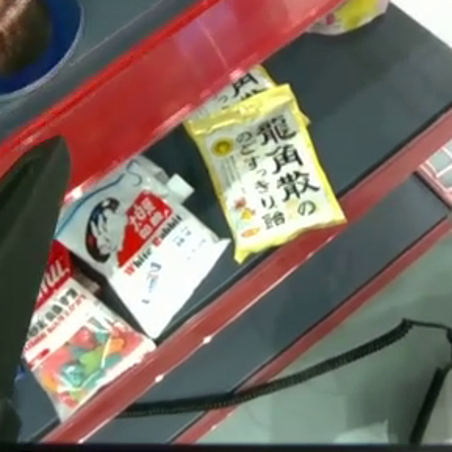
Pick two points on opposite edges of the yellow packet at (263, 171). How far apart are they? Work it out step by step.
True size ≈ 12.6 cm
Edge pixels: (216, 190), (315, 152)
Size in pixels = √((315 - 216)² + (190 - 152)²) = 106 px
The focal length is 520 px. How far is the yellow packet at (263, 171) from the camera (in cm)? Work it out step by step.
Distance from the camera = focal length · true size / size in pixels = 520 · 12.6 / 106 = 61.8 cm
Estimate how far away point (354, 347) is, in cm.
101.2
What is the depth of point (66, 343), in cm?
57.5
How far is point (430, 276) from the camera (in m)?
1.047
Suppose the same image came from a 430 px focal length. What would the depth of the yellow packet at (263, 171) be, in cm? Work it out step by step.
Distance from the camera = focal length · true size / size in pixels = 430 · 12.6 / 106 = 51.1 cm
